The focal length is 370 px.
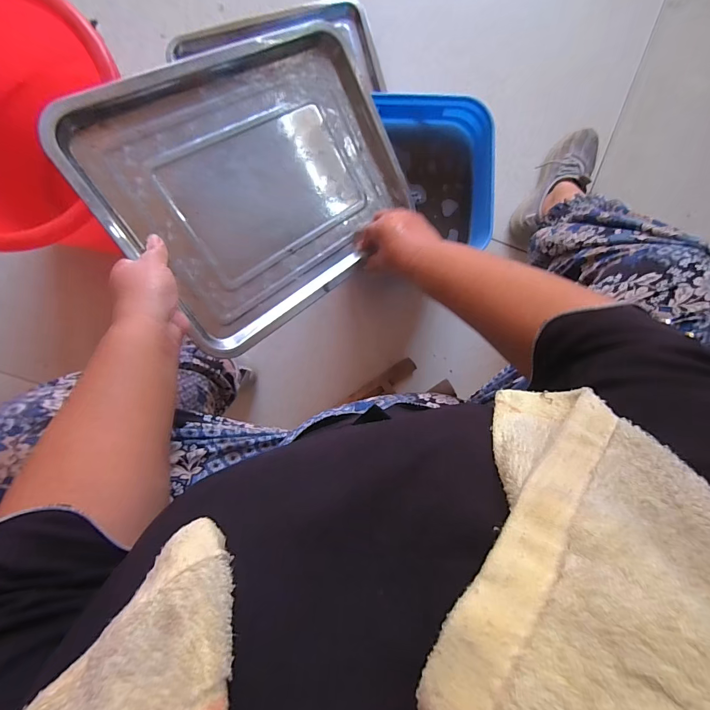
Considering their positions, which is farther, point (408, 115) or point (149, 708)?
point (408, 115)

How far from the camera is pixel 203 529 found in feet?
0.555

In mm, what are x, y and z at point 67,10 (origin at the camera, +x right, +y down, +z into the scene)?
(-341, -409, 435)

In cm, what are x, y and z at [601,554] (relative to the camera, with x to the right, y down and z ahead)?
(7.6, 6.2, 11.4)

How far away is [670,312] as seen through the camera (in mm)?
375

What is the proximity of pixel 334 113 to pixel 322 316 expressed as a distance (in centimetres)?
38.5

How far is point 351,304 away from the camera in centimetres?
79.7

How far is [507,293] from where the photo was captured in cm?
32.8

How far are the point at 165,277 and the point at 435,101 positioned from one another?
47.4 cm

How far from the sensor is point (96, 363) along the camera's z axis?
30.2 centimetres

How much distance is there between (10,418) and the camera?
0.312 metres

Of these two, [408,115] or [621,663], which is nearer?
[621,663]

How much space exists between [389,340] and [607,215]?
0.432 m

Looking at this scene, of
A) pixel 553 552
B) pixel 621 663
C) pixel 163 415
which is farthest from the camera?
pixel 163 415

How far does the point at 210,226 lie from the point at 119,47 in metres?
0.553

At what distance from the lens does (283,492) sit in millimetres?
208

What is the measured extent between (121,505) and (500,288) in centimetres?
35.8

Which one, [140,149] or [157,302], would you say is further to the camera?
[140,149]

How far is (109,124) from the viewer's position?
36.6cm

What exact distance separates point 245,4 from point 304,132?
0.458 metres

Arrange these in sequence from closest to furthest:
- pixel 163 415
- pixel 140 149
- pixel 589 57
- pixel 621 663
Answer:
1. pixel 621 663
2. pixel 163 415
3. pixel 140 149
4. pixel 589 57

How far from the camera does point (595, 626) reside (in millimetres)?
100

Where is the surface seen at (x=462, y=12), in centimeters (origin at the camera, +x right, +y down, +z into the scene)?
(21.5, -68.3, 73.1)
